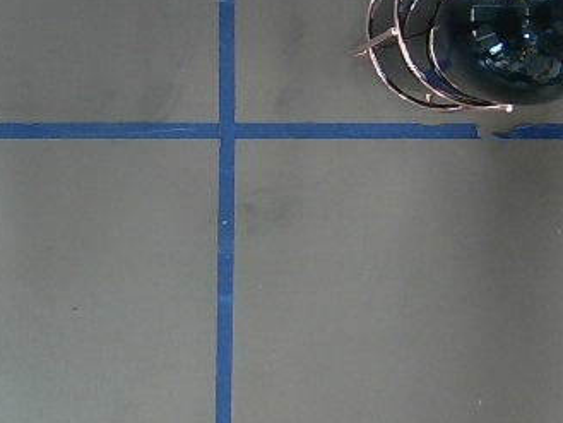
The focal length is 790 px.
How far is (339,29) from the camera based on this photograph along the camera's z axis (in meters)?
0.476

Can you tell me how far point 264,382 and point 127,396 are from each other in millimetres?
86

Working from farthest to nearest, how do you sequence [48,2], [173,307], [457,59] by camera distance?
1. [173,307]
2. [48,2]
3. [457,59]

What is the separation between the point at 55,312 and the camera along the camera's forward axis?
478 mm

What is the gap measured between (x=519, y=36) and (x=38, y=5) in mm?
280

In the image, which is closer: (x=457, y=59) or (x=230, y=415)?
(x=457, y=59)

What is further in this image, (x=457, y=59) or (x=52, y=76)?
(x=52, y=76)

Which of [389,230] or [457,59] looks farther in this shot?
[389,230]

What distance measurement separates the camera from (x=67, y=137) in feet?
1.529

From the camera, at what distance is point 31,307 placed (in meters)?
0.476

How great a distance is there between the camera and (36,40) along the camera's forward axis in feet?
1.499

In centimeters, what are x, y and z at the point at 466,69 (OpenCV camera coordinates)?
(7.6, -5.8, 33.1)

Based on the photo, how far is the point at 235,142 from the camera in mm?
477

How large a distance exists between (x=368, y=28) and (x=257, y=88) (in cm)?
7.4

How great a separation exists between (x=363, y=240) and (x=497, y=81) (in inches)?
7.28

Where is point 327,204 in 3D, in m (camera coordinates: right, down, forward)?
(0.028, -0.004, 0.488)

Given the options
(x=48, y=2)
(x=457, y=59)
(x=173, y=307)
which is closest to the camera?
(x=457, y=59)

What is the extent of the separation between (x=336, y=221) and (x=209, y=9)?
149 mm

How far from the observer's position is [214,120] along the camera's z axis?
47.4cm

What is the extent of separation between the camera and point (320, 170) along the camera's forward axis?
48.5 cm

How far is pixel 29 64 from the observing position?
458 millimetres

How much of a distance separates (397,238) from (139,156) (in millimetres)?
166

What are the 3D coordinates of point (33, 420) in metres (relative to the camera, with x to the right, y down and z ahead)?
(-0.154, 0.130, 0.485)
